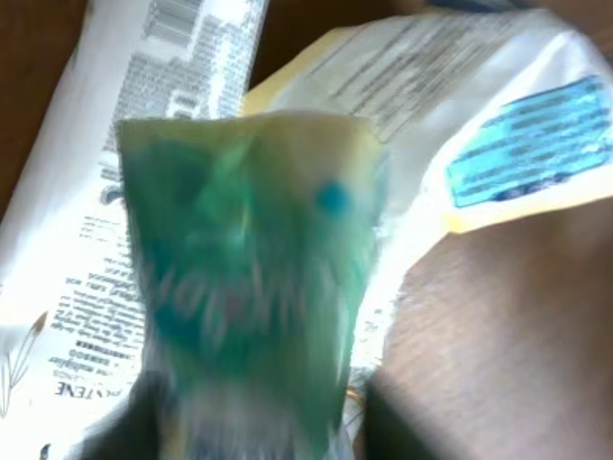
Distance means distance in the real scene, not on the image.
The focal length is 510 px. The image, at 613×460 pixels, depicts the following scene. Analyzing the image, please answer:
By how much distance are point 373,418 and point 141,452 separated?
1.36 inches

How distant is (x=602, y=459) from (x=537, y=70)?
0.942 ft

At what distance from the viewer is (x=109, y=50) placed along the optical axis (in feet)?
0.446

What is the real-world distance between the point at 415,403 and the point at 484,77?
16.8cm

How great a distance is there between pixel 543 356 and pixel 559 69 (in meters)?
0.184

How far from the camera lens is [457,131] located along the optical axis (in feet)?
0.546

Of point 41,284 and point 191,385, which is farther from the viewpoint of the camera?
point 41,284

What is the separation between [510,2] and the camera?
0.183m

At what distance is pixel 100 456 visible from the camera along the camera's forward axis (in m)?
0.063

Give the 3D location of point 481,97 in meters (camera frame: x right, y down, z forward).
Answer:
(0.056, -0.043, 0.169)

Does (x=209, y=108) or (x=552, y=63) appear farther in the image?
(x=552, y=63)

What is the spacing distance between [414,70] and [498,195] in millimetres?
59

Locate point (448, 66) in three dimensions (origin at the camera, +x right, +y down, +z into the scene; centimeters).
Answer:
(4.6, -5.3, 16.7)

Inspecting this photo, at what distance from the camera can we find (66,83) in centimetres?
13.9

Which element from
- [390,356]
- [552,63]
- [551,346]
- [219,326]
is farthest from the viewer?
[551,346]

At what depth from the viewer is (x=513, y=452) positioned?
11.96 inches

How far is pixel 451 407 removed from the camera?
27.6 centimetres

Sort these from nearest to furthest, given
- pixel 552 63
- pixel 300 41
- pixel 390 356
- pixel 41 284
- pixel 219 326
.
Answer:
pixel 219 326 < pixel 41 284 < pixel 552 63 < pixel 300 41 < pixel 390 356

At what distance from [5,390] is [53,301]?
1.12 inches

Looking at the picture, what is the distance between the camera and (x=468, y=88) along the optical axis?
167 mm

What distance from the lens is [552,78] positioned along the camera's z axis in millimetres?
176

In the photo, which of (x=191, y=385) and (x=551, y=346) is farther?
(x=551, y=346)

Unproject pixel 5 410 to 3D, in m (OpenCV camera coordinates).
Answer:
(-0.087, 0.052, 0.139)
